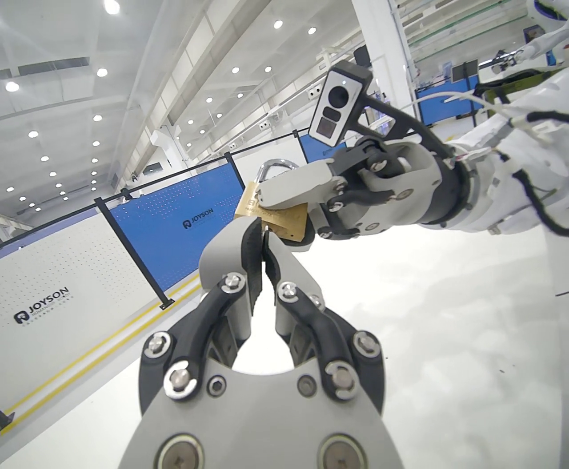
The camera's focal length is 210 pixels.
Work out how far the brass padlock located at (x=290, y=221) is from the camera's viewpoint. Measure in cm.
13.5 cm.
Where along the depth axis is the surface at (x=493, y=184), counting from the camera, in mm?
155 mm.
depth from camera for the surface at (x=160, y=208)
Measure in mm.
2045 mm.
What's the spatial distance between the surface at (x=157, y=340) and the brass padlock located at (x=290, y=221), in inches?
3.7 in.
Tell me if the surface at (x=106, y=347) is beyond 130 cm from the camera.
Yes.
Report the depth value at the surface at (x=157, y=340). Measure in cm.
7.0 cm.
